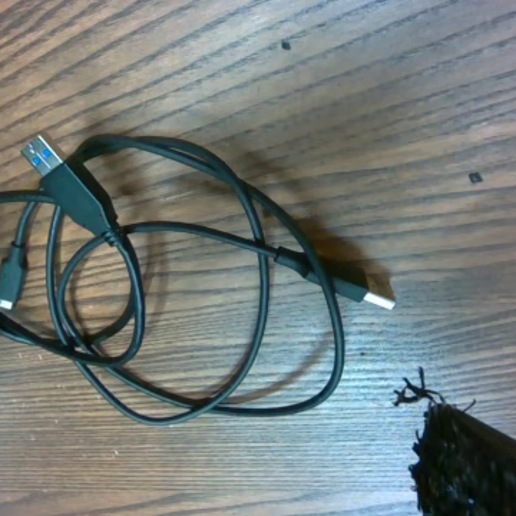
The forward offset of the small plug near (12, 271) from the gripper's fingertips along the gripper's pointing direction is 13 cm.
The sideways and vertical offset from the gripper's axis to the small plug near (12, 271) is 9 cm left and 3 cm down.
